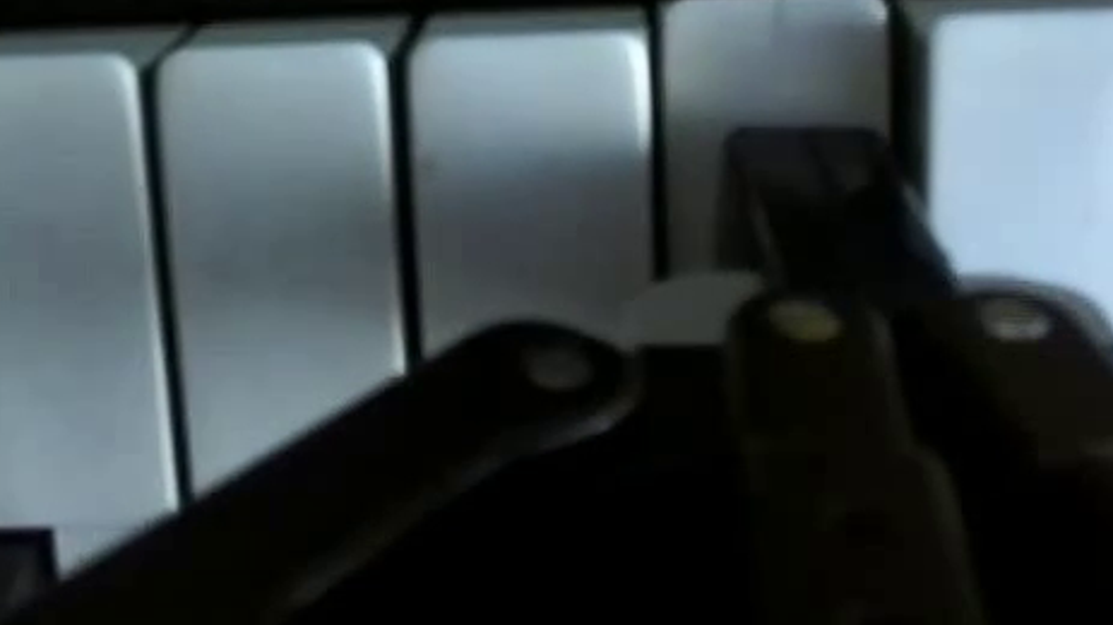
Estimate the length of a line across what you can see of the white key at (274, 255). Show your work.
Actual size: about 2.2 cm
Edges: (167, 259), (396, 251)
Size in pixels = sqrt((396 - 167)^2 + (259 - 251)^2) = 229 px
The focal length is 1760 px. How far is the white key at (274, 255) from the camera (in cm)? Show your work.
Distance = focal length * actual size / size in pixels = 1760 * 2.2 / 229 = 16.9 cm
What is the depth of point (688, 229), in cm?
16.6
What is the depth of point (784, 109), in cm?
16.3
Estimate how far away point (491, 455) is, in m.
0.111
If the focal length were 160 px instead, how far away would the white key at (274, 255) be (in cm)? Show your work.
Distance = focal length * actual size / size in pixels = 160 * 2.2 / 229 = 1.5 cm
